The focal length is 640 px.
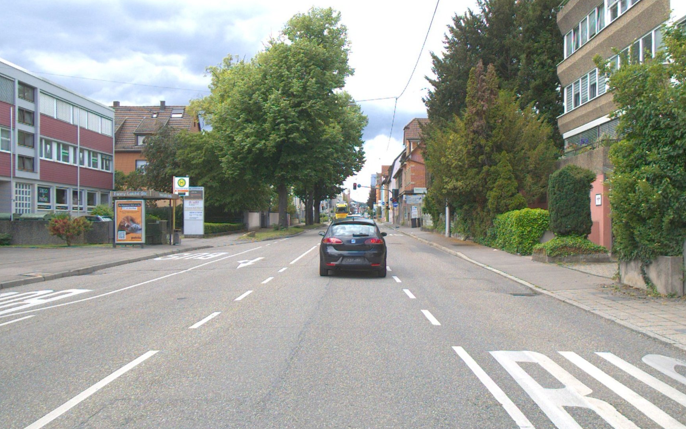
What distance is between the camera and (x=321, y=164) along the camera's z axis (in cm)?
5019

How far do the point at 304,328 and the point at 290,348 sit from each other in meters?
1.28

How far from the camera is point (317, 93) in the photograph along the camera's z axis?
49.0 metres

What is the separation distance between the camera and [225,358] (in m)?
6.66

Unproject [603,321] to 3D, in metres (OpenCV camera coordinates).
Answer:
(3.93, 1.54, 9.52)

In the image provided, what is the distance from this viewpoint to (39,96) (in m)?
44.4

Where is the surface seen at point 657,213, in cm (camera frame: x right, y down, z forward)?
(589, -1, 1180)

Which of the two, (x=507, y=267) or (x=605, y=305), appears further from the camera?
(x=507, y=267)

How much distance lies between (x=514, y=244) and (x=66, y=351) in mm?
18973

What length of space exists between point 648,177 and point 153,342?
30.2 ft

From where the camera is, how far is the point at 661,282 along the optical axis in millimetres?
11998

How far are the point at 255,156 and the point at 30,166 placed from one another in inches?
612

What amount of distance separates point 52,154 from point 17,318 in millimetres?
40122

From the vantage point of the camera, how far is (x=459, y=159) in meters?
28.6

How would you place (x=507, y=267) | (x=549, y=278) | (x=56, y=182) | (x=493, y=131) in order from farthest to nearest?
(x=56, y=182), (x=493, y=131), (x=507, y=267), (x=549, y=278)

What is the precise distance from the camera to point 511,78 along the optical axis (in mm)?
43330

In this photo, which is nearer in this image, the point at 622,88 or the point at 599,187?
the point at 622,88

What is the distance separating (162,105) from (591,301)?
69.3m

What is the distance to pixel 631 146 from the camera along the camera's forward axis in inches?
477

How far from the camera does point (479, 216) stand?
30.0 metres

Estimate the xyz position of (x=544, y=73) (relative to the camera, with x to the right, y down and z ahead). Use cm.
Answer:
(1137, -759, 3565)

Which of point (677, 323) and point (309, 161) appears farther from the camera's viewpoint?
point (309, 161)

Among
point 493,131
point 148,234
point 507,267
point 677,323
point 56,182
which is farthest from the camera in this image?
point 56,182
